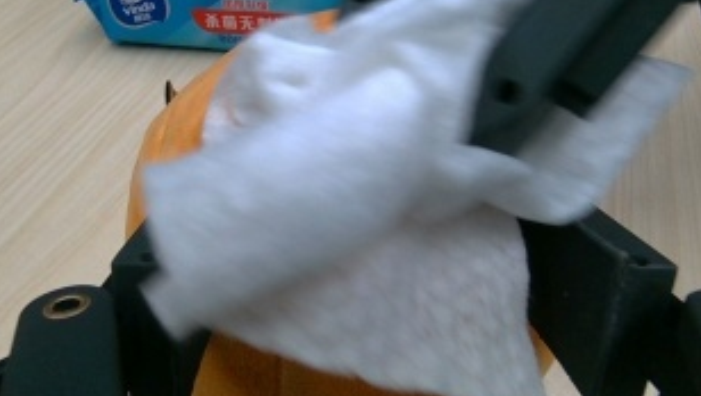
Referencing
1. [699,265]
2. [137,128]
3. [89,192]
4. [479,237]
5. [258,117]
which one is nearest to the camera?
[258,117]

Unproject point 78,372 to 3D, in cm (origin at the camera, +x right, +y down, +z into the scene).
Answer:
(-3.1, 2.0, 5.5)

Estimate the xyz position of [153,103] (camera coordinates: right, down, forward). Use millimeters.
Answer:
(-104, -50, 254)

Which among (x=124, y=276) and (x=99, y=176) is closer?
(x=124, y=276)

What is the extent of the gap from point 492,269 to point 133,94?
0.240 meters

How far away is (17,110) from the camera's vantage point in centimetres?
25.1

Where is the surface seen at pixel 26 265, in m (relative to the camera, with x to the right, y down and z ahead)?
(-0.130, 0.027, 0.192)

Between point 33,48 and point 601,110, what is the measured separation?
0.324 metres

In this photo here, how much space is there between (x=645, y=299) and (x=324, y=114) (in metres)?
0.047

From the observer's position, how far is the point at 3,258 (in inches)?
7.63

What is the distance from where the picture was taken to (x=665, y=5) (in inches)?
2.49

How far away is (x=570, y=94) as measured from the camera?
0.066m

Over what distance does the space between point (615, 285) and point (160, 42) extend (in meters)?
0.275

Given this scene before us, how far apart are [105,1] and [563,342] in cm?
28.1

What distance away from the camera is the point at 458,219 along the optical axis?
0.236ft

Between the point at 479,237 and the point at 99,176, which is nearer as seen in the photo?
the point at 479,237

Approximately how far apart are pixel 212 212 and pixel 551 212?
49 millimetres

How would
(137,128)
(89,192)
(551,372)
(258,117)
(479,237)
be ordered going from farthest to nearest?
(137,128) > (89,192) > (551,372) > (479,237) > (258,117)

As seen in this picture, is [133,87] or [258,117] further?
[133,87]

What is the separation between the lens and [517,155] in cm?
6.9

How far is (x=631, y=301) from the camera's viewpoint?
0.065m

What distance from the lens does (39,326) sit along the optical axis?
0.202 feet

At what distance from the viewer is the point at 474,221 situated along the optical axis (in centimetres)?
7.3
